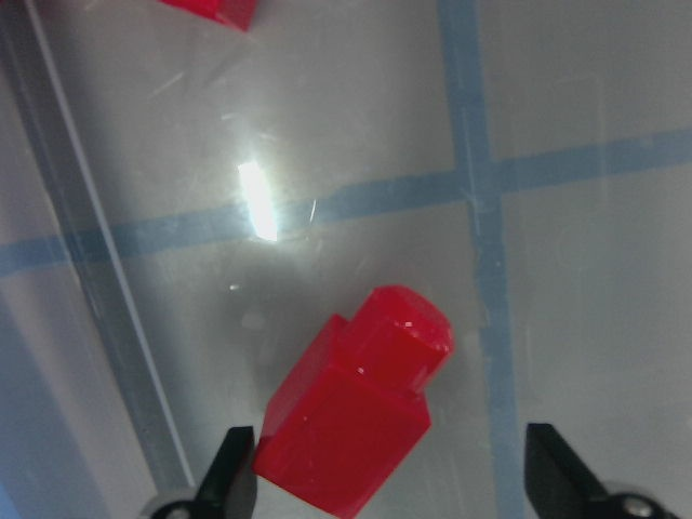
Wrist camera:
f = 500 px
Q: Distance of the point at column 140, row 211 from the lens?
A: 14.2 centimetres
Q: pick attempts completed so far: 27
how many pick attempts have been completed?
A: 27 attempts
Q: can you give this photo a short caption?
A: gripper closing in on a red block
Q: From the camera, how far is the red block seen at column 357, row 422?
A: 12.5 centimetres
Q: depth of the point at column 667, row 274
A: 15.1 centimetres
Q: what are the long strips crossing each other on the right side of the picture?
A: blue tape
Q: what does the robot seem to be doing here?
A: reaching to grasp an object
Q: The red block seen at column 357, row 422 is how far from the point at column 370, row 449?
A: 0.8 centimetres
